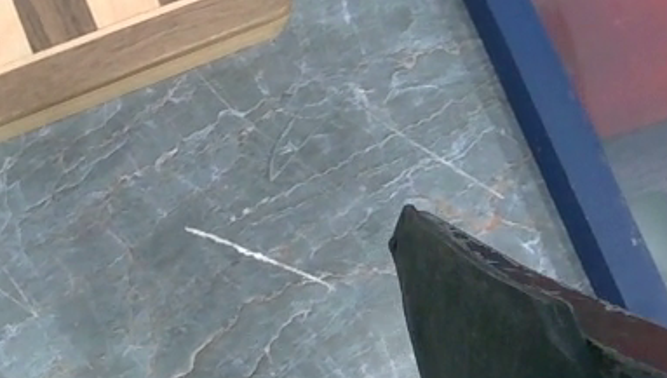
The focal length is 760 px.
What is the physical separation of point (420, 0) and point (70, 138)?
180 mm

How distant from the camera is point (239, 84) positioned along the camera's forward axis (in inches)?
13.66

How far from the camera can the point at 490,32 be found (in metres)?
0.367

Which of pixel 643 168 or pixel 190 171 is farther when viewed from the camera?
pixel 643 168

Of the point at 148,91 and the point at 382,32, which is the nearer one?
the point at 148,91

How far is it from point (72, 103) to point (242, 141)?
0.258 ft

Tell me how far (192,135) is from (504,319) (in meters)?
0.249

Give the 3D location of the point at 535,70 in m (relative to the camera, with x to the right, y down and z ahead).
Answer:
(0.089, -0.054, 0.359)

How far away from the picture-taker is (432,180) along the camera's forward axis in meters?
0.359

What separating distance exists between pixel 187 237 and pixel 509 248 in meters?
0.144

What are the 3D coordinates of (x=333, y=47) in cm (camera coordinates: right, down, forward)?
(-0.1, -6.7, 36.0)

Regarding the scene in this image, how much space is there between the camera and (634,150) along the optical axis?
38.1cm

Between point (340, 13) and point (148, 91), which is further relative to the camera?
point (340, 13)

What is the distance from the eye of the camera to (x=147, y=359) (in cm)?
31.7

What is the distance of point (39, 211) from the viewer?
1.039 ft

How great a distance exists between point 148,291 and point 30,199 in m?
0.066

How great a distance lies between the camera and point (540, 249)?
0.363m

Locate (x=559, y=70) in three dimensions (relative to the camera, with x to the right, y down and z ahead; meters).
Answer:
(0.100, -0.054, 0.363)

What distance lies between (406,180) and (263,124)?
2.74 inches

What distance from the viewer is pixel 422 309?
0.142 metres

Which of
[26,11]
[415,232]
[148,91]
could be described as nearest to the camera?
[415,232]

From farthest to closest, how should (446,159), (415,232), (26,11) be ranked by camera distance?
(446,159) > (26,11) > (415,232)

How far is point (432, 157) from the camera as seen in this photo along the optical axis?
361 millimetres
